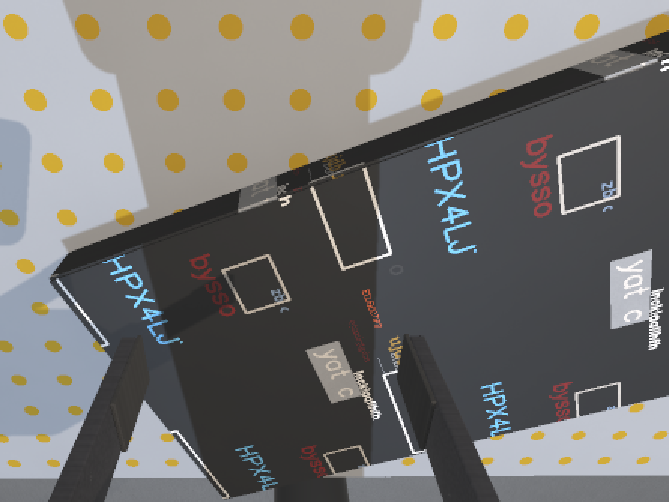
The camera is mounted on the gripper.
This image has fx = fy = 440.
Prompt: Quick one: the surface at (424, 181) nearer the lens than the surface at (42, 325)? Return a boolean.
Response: true

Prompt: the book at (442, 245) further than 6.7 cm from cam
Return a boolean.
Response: true

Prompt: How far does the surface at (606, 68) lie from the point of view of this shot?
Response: Its depth is about 14.4 cm.

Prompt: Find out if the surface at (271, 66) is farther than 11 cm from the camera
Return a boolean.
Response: true

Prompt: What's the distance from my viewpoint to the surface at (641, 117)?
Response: 14.7 cm or so.

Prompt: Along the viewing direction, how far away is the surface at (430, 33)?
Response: 14.2 cm.

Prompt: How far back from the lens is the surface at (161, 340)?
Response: Roughly 17.1 cm.

